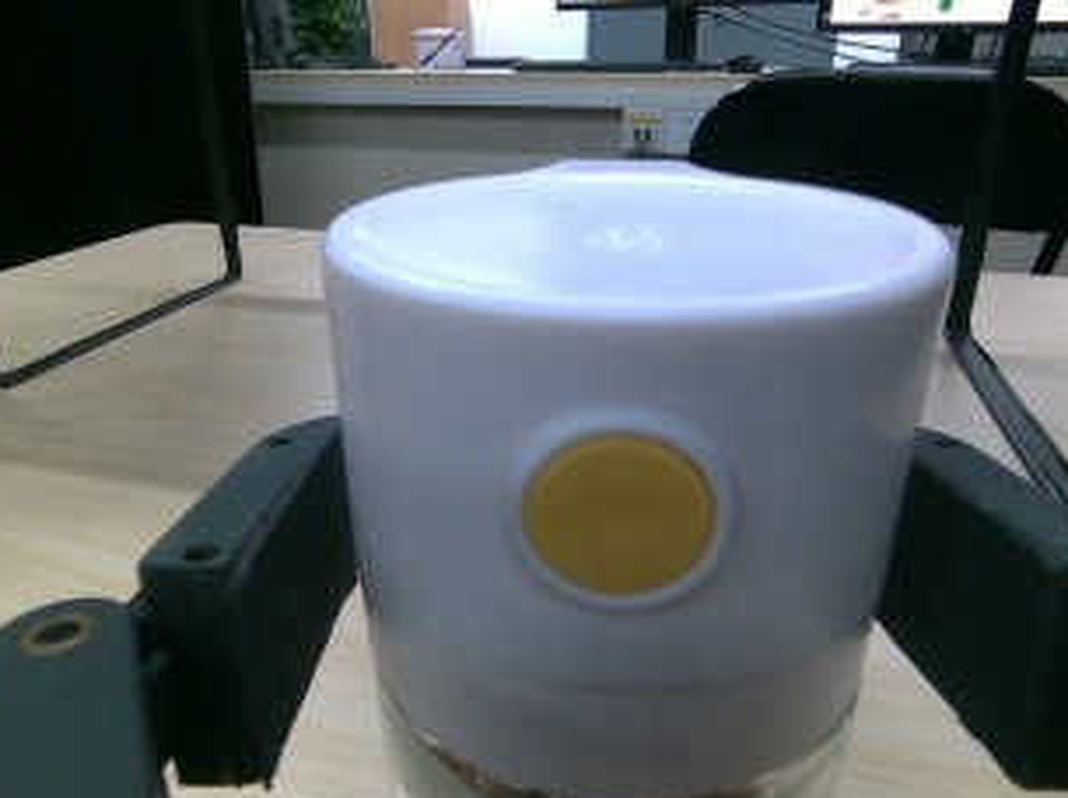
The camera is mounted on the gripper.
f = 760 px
narrower than 0.03 metres, the yellow button near <621, 502>? Yes
